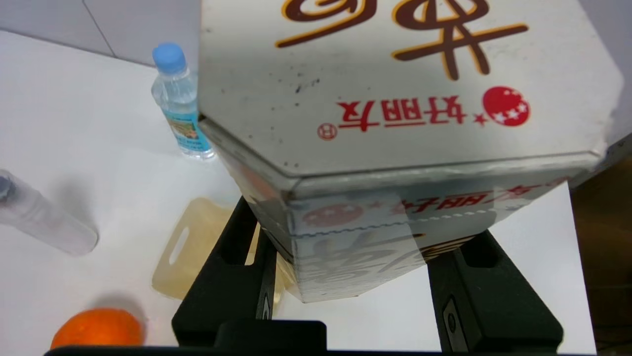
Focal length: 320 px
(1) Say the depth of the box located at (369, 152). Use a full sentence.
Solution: The box located at (369, 152) is at a depth of 47 mm.
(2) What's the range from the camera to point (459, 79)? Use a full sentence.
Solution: The z-distance from the camera to point (459, 79) is 52 mm.
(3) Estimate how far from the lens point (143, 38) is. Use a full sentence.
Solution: In camera coordinates, point (143, 38) has a depth of 528 mm.
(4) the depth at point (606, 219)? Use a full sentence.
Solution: The estimated depth of point (606, 219) from the camera is 1363 mm.
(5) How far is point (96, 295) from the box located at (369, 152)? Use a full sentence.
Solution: The box located at (369, 152) lies at a distance from point (96, 295) of about 461 mm.
